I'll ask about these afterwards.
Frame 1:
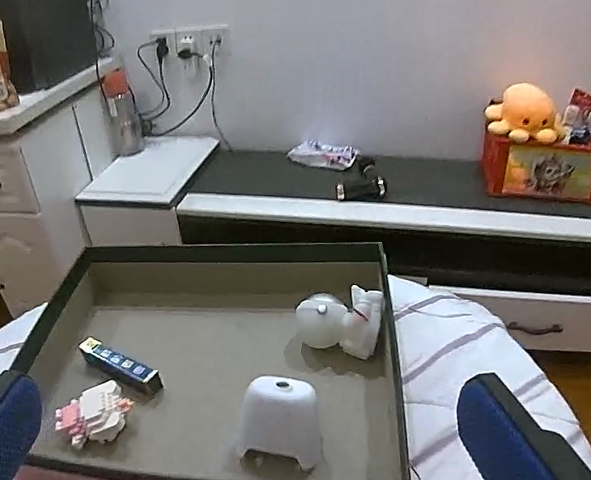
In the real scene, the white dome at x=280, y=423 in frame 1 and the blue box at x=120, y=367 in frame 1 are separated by 14.6 cm, point to point.
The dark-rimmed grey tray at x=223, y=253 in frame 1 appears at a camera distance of 45.0 cm.
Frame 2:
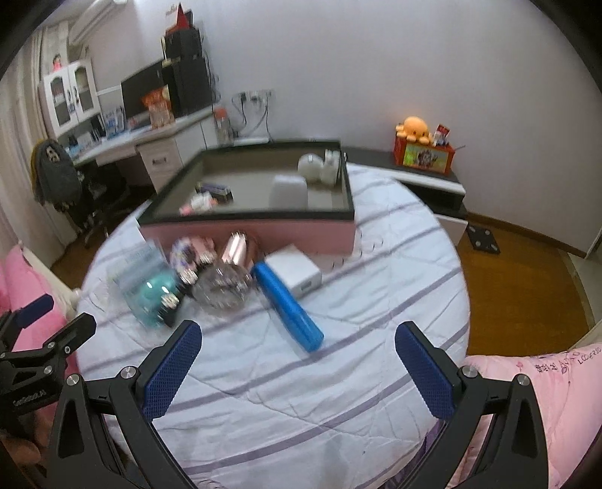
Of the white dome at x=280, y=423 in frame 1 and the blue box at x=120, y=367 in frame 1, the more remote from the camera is the blue box.
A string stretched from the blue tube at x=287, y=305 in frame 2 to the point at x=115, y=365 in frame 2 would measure 20.3 cm.
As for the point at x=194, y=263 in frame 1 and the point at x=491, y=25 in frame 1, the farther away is the point at x=491, y=25 in frame 1.
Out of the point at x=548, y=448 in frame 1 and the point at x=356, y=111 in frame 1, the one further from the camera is the point at x=356, y=111 in frame 1.
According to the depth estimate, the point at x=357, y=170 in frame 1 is 133.4 cm from the camera.
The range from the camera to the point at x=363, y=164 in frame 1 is 134.5 cm.
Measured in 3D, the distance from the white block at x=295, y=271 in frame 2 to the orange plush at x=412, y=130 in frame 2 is 115.3 cm.
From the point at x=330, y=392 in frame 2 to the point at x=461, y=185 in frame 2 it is 127.9 cm.
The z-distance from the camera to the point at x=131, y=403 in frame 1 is 33.6 cm.
